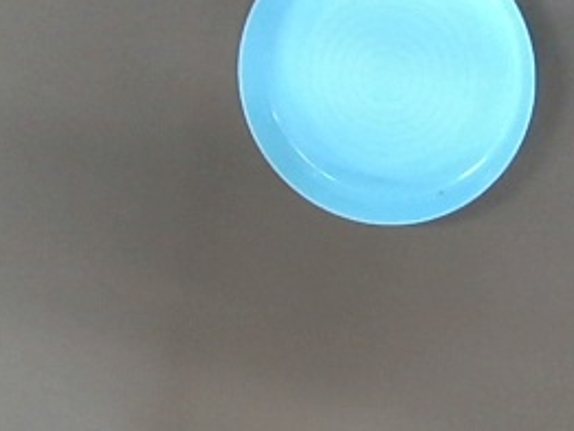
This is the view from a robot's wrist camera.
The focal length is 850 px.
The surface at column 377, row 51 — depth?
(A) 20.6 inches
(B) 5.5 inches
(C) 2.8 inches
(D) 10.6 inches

A

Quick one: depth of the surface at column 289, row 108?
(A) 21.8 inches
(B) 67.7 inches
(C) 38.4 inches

A

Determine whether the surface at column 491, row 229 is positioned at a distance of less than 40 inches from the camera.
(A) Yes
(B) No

A

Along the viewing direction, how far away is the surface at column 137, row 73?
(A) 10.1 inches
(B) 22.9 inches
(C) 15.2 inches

B

